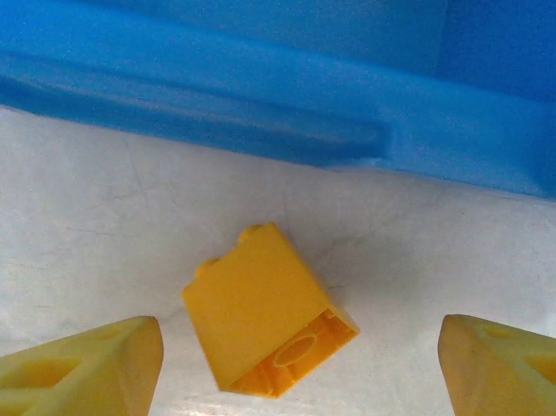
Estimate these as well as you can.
Operator: Would turning the camera to the left make the blue bin at pixel x=463, y=74 drift toward the edge of the frame?
Robot: yes
Operator: Which direction, left or right, would a camera pan that heads away from the blue bin at pixel x=463, y=74?
Robot: left
